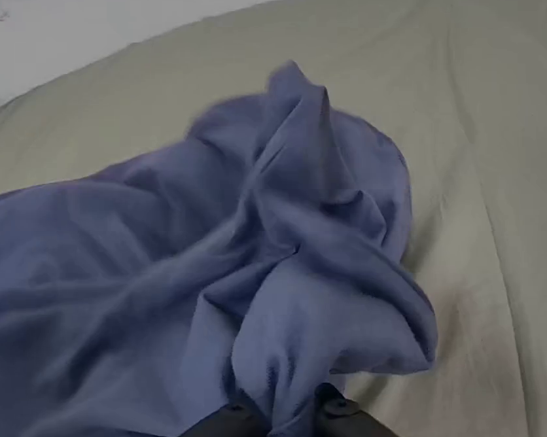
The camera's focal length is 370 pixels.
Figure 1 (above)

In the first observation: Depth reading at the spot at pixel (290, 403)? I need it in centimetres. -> 9.5 centimetres
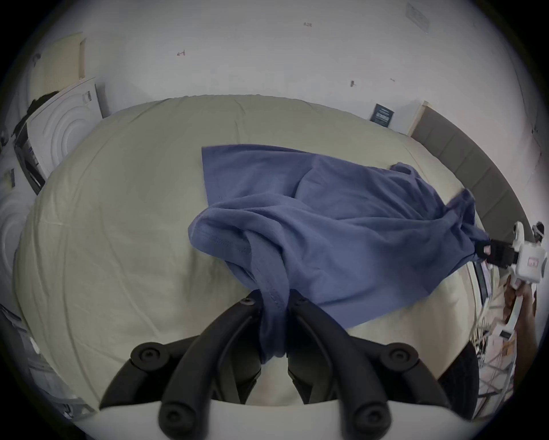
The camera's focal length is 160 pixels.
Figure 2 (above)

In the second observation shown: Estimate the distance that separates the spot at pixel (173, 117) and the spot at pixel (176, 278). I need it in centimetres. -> 53.8 centimetres
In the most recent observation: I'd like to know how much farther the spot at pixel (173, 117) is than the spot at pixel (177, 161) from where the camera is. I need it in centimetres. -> 13.9 centimetres
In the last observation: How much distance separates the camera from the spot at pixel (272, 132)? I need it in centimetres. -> 38.0 centimetres
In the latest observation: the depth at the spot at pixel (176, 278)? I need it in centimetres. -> 15.6 centimetres
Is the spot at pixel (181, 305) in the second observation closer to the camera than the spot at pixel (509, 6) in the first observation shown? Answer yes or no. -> Yes
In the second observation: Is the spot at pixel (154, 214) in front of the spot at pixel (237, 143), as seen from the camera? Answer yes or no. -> Yes
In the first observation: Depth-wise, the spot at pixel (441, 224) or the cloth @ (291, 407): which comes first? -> The cloth @ (291, 407)
